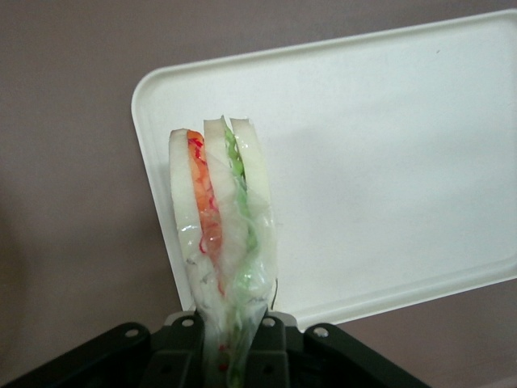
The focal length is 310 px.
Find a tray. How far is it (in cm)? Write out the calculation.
Pixel: (386, 128)
Edges: (321, 42), (366, 315)
Size in pixels = sqrt((366 - 321)**2 + (315 - 42)**2) = 277 px
True size ~ 27.0 cm
Depth = focal length * true size / size in pixels = 310 * 27.0 / 277 = 30.2 cm
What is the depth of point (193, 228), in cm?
13.5
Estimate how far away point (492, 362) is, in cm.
35.9
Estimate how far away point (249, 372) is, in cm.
8.5
